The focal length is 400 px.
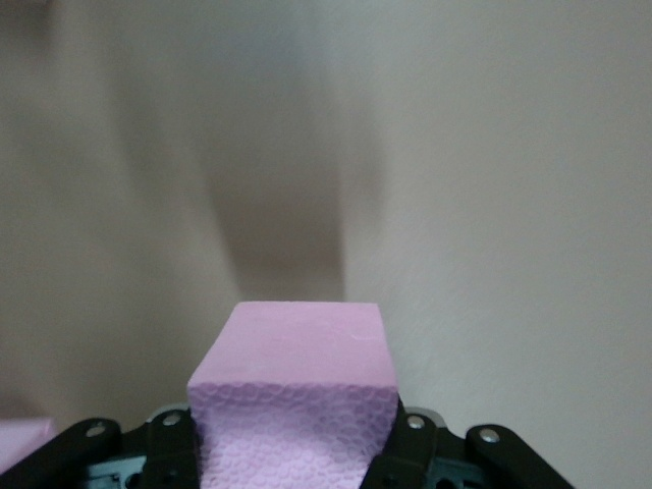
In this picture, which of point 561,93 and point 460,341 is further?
point 460,341

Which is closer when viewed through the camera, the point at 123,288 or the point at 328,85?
the point at 328,85

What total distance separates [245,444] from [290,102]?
0.17 m

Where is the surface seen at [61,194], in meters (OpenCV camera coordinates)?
(-0.159, -0.033, 0.232)

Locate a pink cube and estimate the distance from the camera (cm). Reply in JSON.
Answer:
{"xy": [294, 402], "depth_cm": 11.5}

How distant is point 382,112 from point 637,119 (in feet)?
0.45

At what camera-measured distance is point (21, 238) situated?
24.0 cm

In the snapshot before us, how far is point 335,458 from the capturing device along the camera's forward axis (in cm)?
11.9

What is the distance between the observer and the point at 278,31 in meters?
0.21

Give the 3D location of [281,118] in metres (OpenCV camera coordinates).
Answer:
(-0.026, -0.072, 0.217)

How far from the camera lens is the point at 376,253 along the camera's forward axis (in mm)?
234

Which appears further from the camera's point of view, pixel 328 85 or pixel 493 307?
pixel 493 307

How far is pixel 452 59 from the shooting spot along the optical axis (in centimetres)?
20.7

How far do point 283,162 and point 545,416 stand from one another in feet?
0.77

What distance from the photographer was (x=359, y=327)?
0.15 m

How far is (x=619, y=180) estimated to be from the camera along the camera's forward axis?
21.9 centimetres

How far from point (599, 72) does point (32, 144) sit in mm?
315

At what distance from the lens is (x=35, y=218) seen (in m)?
0.24
